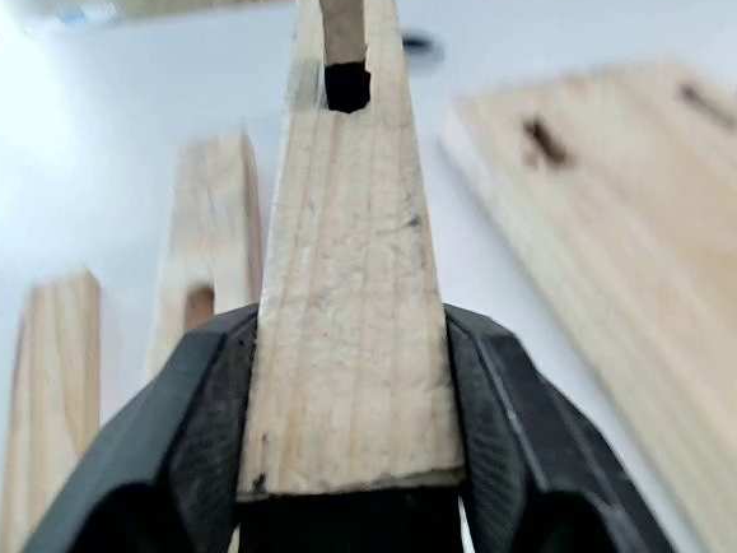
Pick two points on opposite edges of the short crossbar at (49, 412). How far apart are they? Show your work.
Real size: about 3.1 cm
Opposite edges: (12, 408), (98, 418)
Apparent size = sqrt((98 - 12)^2 + (418 - 408)^2) = 87 px
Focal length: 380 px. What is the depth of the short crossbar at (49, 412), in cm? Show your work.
Depth = focal length * real size / apparent size = 380 * 3.1 / 87 = 13.5 cm
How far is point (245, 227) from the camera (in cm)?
16.8
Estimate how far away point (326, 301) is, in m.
0.087
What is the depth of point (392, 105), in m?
0.121
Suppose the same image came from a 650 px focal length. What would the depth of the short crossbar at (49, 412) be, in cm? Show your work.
Depth = focal length * real size / apparent size = 650 * 3.1 / 87 = 23.2 cm
